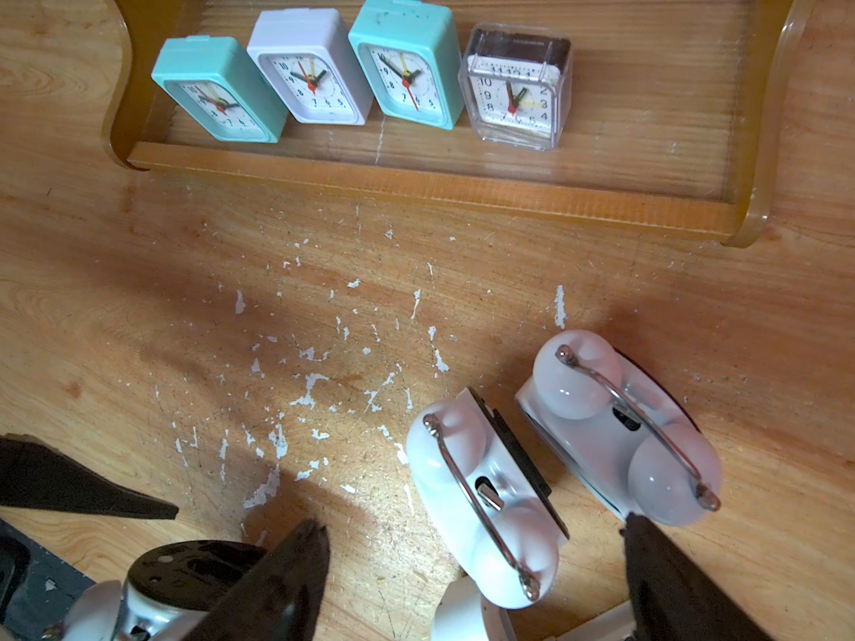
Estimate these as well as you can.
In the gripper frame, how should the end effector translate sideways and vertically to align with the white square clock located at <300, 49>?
109 mm to the left, 127 mm up

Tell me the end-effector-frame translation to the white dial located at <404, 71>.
45 mm to the left, 116 mm up, 213 mm forward

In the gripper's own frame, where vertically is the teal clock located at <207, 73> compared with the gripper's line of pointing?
117 mm up

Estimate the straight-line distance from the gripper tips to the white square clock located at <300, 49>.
274 mm

